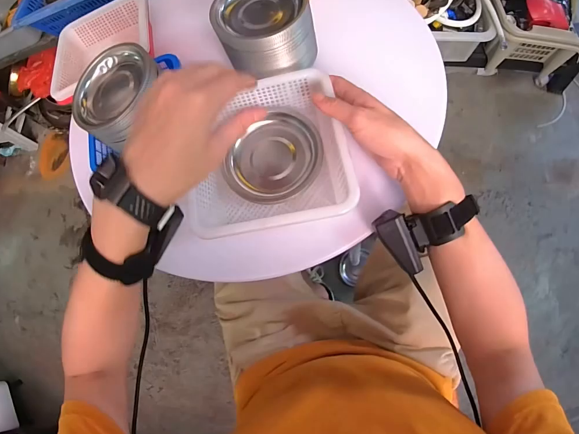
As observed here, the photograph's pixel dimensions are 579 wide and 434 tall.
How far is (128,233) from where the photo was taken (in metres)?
0.25

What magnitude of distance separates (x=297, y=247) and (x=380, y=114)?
175mm

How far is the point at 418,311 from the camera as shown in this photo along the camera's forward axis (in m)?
0.50

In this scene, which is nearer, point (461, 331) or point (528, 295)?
point (461, 331)

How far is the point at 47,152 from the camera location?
1.32m

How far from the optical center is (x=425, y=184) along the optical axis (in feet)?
1.08

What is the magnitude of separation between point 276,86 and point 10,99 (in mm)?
1654

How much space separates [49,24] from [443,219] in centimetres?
102.8

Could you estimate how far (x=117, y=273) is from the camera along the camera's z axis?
0.888 feet

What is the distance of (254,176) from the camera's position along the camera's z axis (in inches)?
16.63

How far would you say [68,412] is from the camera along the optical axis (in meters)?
0.24

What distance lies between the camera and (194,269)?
17.06 inches

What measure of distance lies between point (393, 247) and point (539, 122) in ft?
3.71

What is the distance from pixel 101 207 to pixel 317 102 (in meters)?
0.23

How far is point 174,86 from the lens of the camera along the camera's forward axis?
243 millimetres

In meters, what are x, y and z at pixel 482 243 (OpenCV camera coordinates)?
(0.193, 0.031, 0.319)

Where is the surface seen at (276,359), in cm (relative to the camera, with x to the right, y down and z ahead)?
(-1.7, 22.2, 52.2)

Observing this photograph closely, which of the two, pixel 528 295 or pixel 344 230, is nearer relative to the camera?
pixel 344 230

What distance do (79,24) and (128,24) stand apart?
93 mm

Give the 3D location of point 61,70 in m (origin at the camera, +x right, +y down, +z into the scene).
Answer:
(-0.361, -0.226, 0.446)
